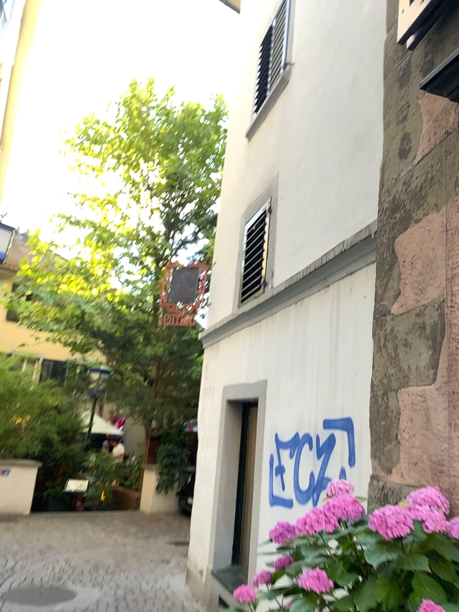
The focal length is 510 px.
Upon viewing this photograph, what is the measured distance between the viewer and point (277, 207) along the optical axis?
16.2 feet

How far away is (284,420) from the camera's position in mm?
3885

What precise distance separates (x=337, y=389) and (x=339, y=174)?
150cm

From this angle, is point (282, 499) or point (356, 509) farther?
point (282, 499)

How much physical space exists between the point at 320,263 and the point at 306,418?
1070mm

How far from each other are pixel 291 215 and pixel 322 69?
121cm

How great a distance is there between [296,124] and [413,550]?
4.09 metres

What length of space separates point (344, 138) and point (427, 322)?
213cm

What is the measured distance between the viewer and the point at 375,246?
235cm

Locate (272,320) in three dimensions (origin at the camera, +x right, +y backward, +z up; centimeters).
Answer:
(38, -444, -18)

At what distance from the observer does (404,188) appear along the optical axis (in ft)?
7.25

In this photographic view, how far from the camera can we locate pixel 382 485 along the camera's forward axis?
6.40 ft

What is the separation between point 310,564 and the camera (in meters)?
1.47

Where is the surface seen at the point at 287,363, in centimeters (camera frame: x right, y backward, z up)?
(46, -401, -50)

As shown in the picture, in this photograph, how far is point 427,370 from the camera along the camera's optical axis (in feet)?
5.94

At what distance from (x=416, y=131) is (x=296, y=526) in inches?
64.5

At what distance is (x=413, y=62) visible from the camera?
7.43 ft

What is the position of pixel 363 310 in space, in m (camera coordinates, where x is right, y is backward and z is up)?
(0.79, -3.02, -0.07)

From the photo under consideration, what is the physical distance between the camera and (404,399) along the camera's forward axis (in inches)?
74.9
